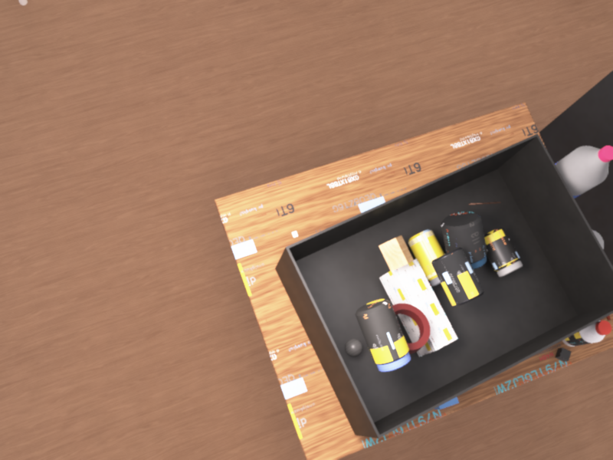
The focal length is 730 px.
**What's the camera's distance to the can near (457, 277)? I need it in m.**
That's 1.52 metres.

**Guess how far the box near (422, 297) is from the lens. I need it in m.**
1.58 metres from the camera.

**Where along the depth axis is the jar near (501, 252), counting from the camera? I need it in m.**
I'd say 1.64 metres.

**Depth check: which is nearer the camera, point (383, 297) or point (407, 436)?**
Point (383, 297) is nearer the lens.

**Could you figure out which of point (163, 369) and point (530, 13) is farther away?**
It's point (530, 13).

